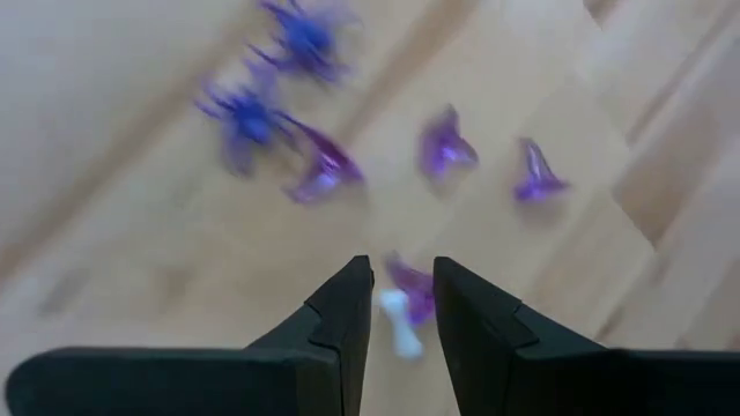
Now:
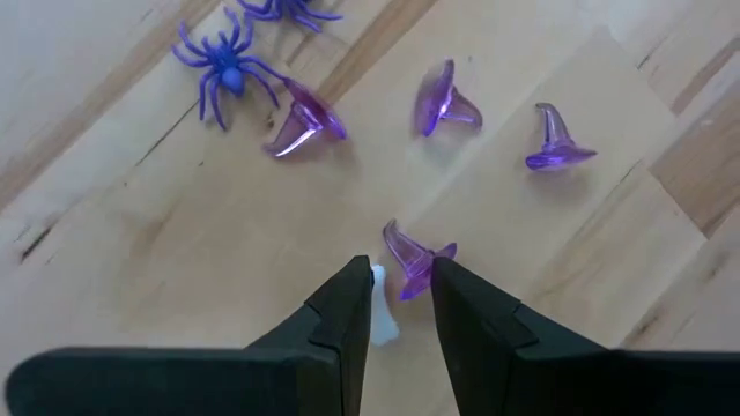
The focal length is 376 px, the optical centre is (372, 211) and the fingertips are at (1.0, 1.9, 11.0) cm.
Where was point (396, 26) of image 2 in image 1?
[402, 75]
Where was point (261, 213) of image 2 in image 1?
[285, 251]
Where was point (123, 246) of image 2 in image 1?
[151, 289]
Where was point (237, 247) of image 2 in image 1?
[262, 284]
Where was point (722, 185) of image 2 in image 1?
[664, 205]
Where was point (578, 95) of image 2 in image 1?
[554, 133]
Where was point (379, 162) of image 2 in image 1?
[390, 199]
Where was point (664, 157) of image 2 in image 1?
[622, 183]
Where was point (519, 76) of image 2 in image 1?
[507, 118]
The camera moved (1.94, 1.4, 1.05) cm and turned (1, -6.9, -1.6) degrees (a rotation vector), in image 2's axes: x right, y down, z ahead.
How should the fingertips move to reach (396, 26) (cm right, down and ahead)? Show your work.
Match in image 1: (402, 75)
Lens distortion: small
With the camera's turn undone = (402, 75) rotated by (-1, 6.9, 1.6) degrees = (452, 82)
Shift in x = 452 - 396 = 56 px
Pixels from centre = 452 - 372 = 80 px
Depth = (focal length * move right - pixels from centre * move ahead) / shift = (376 * 1.94 - 80 * 1.05) / 56 = (729.44 - 84) / 56 = 645.44 / 56 = 11.5 cm
Right of the camera = (x - centre x) * depth / focal length = (396 - 372) * 11.5 / 376 = 0.7 cm
Down from the camera = (y - centre y) * depth / focal length = (26 - 211) * 11.5 / 376 = -5.7 cm
Offset = (right, down, depth) - fingertips = (0.7, -5.7, 11.5) - (1.0, 1.9, 11.0) = (-0.3, -7.6, 0.5) cm
Between the fingers? no
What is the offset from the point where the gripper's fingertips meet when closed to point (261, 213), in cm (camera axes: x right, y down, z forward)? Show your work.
Match in image 1: (285, 251)
Lens distortion: small
With the camera's turn undone = (285, 251) rotated by (-1, 6.9, 1.6) degrees = (330, 255)
Shift in x = 330 - 261 = 69 px
Pixels from centre = 330 - 372 = -42 px
Depth = (focal length * move right - pixels from centre * move ahead) / shift = (376 * 1.94 - (-42) * 1.05) / 69 = (729.44 - (-44.1)) / 69 = 773.54 / 69 = 11.2 cm
Right of the camera = (x - centre x) * depth / focal length = (261 - 372) * 11.2 / 376 = -3.3 cm
Down from the camera = (y - centre y) * depth / focal length = (213 - 211) * 11.2 / 376 = 0.1 cm
Offset = (right, down, depth) - fingertips = (-3.3, 0.1, 11.2) - (1.0, 1.9, 11.0) = (-4.3, -1.8, 0.2) cm
Between the fingers? maybe
